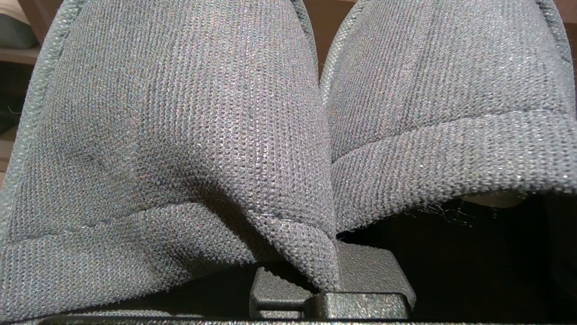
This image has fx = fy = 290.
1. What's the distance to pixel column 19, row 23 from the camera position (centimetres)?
64.2 centimetres.
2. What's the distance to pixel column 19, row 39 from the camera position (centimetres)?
65.1 centimetres.
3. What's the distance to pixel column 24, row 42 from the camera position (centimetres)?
65.7 centimetres.
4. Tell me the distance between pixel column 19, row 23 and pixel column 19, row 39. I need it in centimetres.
3.2 centimetres.
